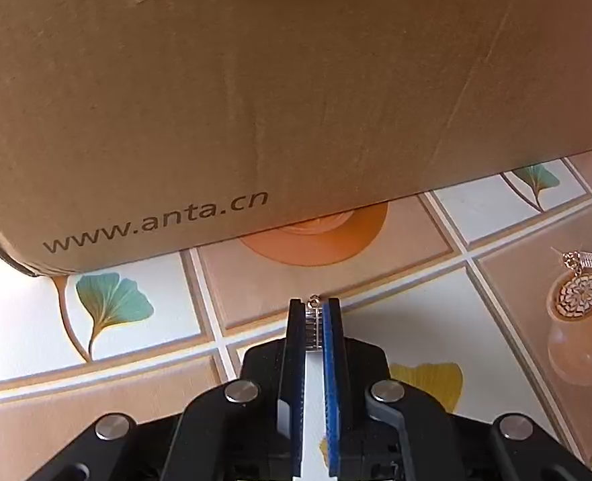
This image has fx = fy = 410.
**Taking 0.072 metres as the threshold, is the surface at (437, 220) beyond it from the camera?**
Yes.

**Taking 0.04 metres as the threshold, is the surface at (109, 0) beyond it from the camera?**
Yes.

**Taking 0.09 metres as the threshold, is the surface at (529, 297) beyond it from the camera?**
Yes.

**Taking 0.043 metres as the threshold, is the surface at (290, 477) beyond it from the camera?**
Yes.

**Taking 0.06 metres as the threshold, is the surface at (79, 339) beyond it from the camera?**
Yes.

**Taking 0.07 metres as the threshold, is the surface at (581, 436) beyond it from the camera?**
Yes.

